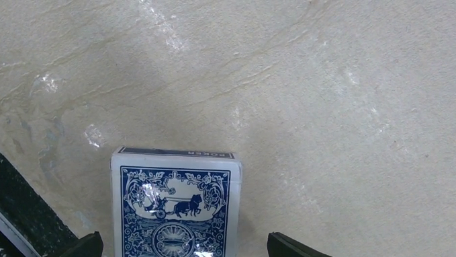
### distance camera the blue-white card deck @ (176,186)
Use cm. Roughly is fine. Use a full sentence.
The blue-white card deck has a depth from the camera of 15 cm.

